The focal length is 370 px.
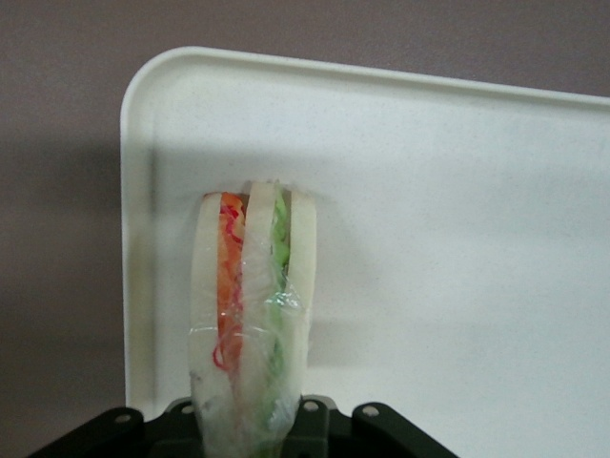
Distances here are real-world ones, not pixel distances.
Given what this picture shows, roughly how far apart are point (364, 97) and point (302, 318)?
114mm

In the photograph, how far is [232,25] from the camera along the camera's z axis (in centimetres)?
17.2

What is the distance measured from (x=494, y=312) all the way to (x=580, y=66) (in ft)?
0.442

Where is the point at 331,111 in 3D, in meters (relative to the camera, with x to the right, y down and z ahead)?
(0.012, -0.061, 0.182)

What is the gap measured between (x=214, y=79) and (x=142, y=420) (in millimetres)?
145

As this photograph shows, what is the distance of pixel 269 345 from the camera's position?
117 millimetres

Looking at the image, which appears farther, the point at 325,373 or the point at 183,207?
the point at 325,373

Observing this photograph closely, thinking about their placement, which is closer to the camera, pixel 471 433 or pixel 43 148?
pixel 43 148

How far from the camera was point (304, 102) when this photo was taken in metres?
0.181

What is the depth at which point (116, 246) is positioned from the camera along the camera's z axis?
19.2 centimetres

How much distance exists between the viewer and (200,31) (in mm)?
172

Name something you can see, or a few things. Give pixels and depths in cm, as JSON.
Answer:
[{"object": "sandwich", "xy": [250, 320], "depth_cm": 12.0}, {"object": "tray", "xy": [458, 239], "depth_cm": 20.0}]

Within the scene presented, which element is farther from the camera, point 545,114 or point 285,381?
point 545,114

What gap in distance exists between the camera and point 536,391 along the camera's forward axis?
0.736ft

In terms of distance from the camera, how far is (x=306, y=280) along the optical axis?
0.139 meters

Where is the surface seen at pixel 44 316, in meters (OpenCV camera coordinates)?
(-0.142, 0.044, 0.198)

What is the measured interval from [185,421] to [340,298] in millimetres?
111

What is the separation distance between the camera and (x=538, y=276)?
20.8cm
